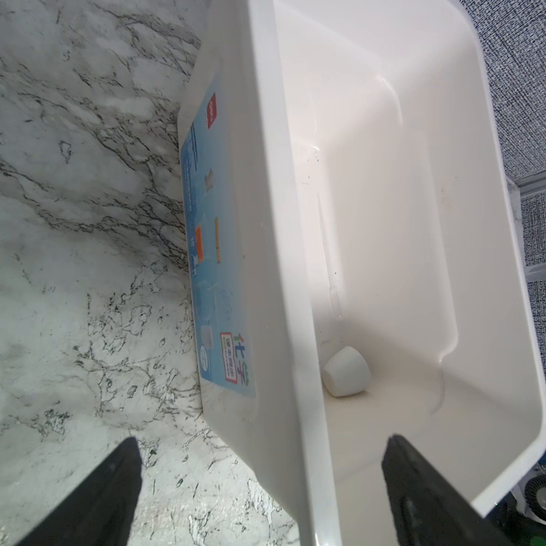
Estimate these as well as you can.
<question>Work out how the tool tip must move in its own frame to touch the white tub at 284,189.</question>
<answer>right: 0.011 meters, up: 0.064 meters, forward: 0.059 meters</answer>
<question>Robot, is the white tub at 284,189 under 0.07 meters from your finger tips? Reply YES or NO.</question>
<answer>NO</answer>
